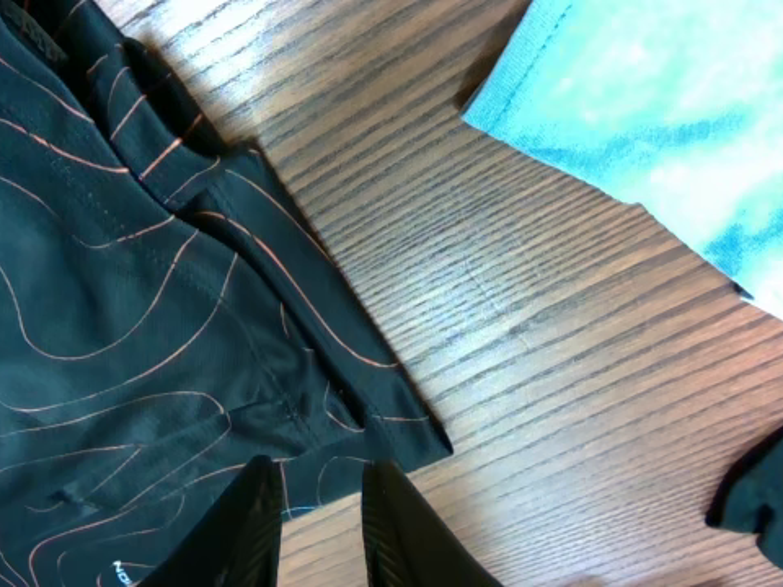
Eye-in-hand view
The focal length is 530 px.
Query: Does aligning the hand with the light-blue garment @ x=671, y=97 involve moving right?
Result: yes
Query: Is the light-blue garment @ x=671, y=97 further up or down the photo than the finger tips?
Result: up
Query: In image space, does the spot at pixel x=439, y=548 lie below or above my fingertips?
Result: below
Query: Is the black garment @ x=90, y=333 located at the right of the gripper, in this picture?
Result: no
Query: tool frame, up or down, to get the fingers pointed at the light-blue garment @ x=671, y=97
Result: up
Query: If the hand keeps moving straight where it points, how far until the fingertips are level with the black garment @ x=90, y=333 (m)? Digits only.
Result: 0.083
